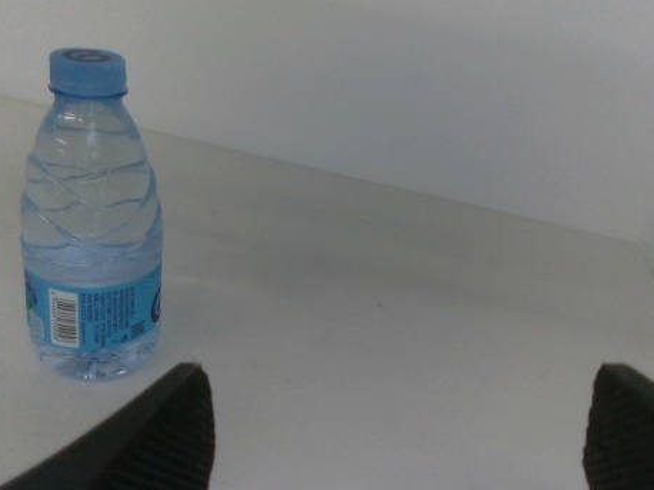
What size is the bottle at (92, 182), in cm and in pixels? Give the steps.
Physical size ≈ 16.7 cm
Opposite edges: (92, 49), (92, 379)
Size in the image = 379 - 49 = 330 px
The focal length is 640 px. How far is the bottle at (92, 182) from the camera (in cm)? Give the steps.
Depth = focal length * physical size / size in the image = 640 * 16.7 / 330 = 32.4 cm
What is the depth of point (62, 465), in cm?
8.0
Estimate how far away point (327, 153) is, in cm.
65.5
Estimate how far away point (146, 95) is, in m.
0.652
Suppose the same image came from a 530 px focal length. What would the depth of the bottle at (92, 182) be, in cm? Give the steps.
Depth = focal length * physical size / size in the image = 530 * 16.7 / 330 = 26.8 cm
